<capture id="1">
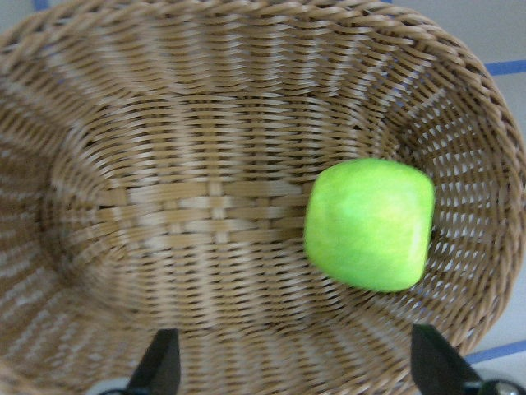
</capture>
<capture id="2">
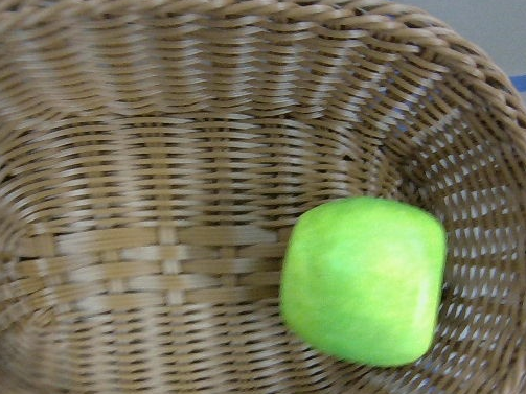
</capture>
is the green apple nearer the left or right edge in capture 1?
Right
